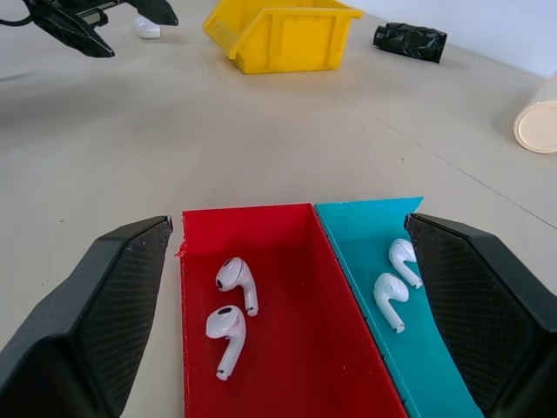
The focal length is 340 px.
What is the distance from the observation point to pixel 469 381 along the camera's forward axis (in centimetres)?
7.2

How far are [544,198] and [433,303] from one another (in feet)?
1.006

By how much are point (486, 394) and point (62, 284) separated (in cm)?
8.5

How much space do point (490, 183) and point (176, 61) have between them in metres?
0.400

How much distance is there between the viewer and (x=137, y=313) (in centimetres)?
7.6

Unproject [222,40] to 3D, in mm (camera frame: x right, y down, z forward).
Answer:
(-63, -206, 417)

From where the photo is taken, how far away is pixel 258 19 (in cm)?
38.0

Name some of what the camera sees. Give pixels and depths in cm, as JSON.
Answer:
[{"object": "red tray", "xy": [287, 339], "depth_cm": 19.0}, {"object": "earbuds", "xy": [231, 323], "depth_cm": 18.0}]

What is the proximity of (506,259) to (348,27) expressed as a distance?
449 mm

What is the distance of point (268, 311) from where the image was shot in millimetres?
203

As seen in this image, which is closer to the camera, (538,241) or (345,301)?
(345,301)

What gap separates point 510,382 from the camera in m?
0.061

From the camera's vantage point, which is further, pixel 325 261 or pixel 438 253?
pixel 325 261

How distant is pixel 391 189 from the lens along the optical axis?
0.294 meters

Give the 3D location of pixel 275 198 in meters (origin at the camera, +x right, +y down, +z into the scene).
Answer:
(0.001, -0.007, 0.257)

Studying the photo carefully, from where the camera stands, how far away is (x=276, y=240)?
23.0 cm

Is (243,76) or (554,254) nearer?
(554,254)

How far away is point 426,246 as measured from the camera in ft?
0.306
